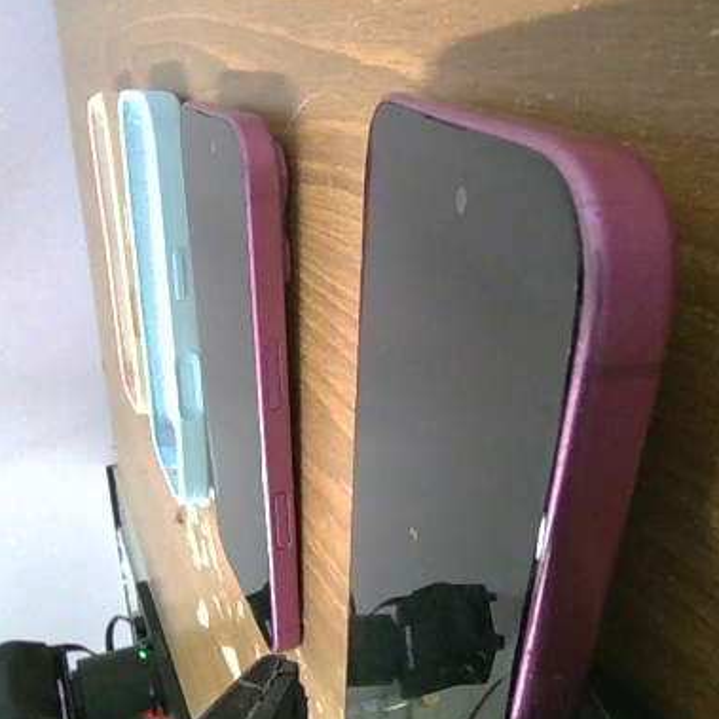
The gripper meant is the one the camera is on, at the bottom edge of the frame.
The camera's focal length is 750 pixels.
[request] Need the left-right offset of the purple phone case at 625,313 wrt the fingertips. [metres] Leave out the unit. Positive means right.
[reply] +0.016
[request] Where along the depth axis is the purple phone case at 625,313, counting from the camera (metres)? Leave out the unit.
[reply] 0.062
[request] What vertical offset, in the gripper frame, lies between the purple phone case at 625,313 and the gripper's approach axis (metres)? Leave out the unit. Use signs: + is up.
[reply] +0.054
